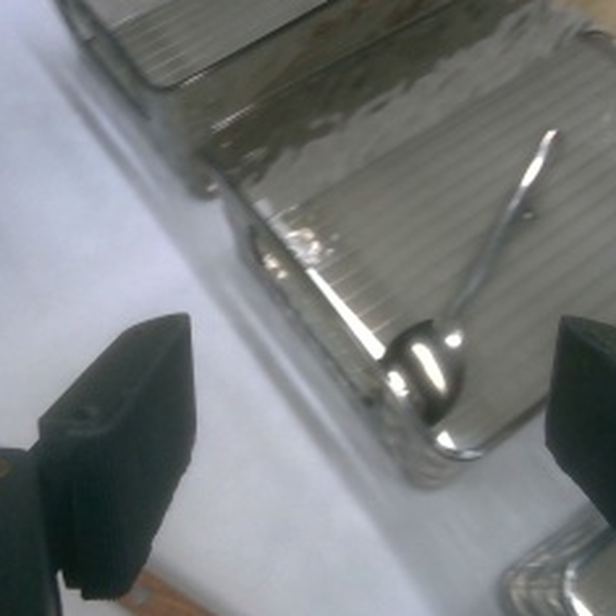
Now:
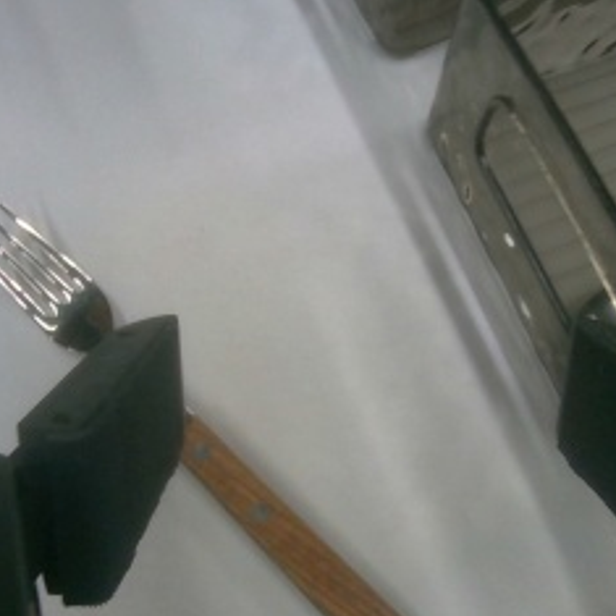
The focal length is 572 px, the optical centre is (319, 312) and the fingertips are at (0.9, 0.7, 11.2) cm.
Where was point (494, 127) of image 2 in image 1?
[261, 244]
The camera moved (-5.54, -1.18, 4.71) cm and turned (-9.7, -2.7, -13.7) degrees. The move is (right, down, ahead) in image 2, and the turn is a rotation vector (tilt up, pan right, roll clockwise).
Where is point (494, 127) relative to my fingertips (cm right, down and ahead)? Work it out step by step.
Same point in image 1: (261, 244)
Lens distortion: small
With the camera's turn undone = (261, 244) rotated by (9.7, 2.7, 13.7) degrees = (316, 135)
Parallax in x = 316 − 494 = -178 px
Pixels from centre = 316 − 319 = -3 px
Depth = (focal length × move right − pixels from centre × move ahead) ÷ parallax = (572 × (-5.54) − (-3) × 4.71) ÷ (-178) = (-3168.88 − (-14.13)) ÷ (-178) = -3154.75 ÷ (-178) = 17.7 cm
Right of the camera = (x − centre x) × depth ÷ focal length = (494 − 319) × 17.7 ÷ 572 = 5.4 cm
Down from the camera = (y − centre y) × depth ÷ focal length = (127 − 312) × 17.7 ÷ 572 = -5.7 cm
Offset = (right, down, depth) − fingertips = (5.4, -5.7, 17.7) − (0.9, 0.7, 11.2) = (4.5, -6.4, 6.5) cm
Would closing now pinch that exact spot? no
